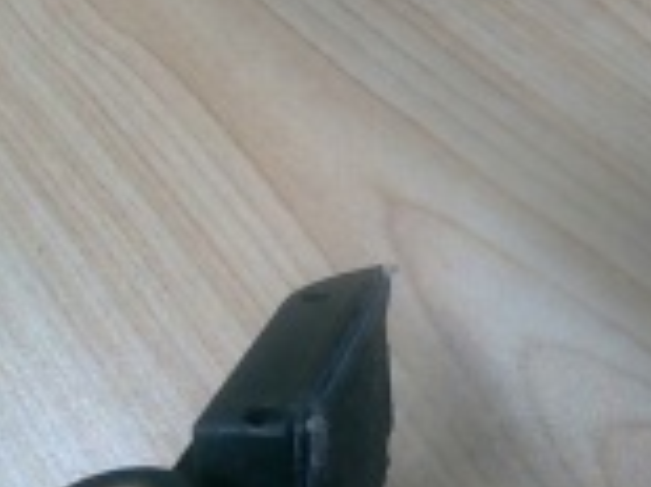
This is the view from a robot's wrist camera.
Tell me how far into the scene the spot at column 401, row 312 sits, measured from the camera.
12.4 cm
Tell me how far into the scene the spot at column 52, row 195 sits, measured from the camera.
15.2 cm
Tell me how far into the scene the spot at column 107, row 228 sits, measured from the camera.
14.5 cm
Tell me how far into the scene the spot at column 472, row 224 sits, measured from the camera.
12.7 cm
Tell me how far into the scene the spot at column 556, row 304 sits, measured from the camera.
11.7 cm
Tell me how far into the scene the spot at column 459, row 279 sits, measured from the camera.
12.3 cm
